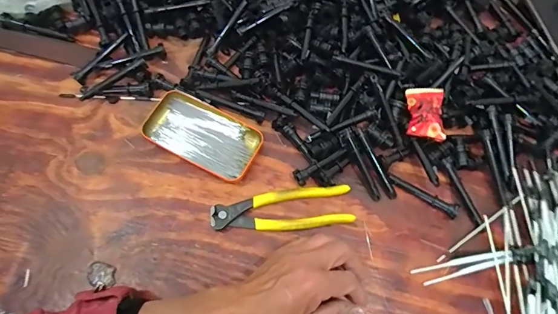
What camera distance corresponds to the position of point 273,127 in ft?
1.60

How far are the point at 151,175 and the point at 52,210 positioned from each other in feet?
0.41

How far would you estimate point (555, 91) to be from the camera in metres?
0.51

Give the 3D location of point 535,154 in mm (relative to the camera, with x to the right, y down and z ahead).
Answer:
(328, -3, 477)

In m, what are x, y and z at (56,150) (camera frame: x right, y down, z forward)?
(-0.289, -0.009, 0.484)

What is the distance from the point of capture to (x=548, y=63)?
1.677ft

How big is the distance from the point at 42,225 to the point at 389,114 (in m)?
0.45

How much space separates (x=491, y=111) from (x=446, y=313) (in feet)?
0.83

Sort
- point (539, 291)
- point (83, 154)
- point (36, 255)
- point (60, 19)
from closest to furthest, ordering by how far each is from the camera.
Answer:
point (539, 291) → point (36, 255) → point (83, 154) → point (60, 19)

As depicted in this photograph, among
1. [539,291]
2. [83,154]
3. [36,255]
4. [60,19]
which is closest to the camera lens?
[539,291]

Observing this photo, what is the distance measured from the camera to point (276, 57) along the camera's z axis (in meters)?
0.51

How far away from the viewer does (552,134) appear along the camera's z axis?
47.9cm

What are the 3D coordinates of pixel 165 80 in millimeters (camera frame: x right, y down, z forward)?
(-157, -106, 515)

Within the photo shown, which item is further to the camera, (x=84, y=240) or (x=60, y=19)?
(x=60, y=19)

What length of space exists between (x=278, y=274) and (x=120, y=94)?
0.33m

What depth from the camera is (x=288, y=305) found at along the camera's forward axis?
34.3 cm

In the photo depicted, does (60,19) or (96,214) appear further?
(60,19)

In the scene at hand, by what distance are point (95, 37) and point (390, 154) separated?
460 millimetres

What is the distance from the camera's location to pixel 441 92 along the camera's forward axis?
0.48 m

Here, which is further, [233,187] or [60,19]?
[60,19]

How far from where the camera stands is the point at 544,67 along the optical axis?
20.06 inches

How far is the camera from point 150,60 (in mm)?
537
